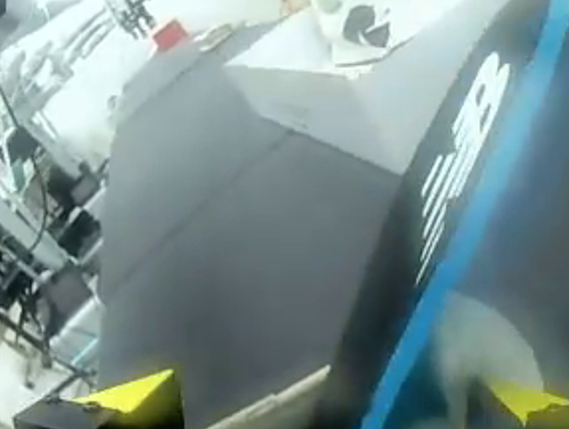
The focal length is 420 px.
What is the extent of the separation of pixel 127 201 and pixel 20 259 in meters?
1.521

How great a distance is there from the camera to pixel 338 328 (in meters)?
0.279

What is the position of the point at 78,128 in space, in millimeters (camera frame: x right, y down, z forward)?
(-2029, -842, 3692)

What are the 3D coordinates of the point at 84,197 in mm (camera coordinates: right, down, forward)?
(-1613, -143, 3097)

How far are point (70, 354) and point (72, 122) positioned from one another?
2652mm

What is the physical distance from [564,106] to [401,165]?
0.156m

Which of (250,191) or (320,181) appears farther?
(250,191)

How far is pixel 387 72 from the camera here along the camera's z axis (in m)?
0.312

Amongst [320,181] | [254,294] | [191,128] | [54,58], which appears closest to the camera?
[254,294]

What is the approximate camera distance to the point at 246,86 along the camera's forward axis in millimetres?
596

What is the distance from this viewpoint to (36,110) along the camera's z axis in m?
2.751

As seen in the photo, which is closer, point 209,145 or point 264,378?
point 264,378

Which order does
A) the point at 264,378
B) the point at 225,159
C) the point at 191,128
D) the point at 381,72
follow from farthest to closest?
1. the point at 191,128
2. the point at 225,159
3. the point at 381,72
4. the point at 264,378

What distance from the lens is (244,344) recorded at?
0.322 metres

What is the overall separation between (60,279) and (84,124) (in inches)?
96.92

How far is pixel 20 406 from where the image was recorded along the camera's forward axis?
7.034ft

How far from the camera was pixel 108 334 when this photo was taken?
18.63 inches

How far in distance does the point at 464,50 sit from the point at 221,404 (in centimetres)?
36.2

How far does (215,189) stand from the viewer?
0.564 m

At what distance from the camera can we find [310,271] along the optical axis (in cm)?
33.8

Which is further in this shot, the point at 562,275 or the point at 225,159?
the point at 225,159

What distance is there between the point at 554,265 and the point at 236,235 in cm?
31.7

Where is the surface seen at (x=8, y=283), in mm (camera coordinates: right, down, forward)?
(-2137, 496, 2690)
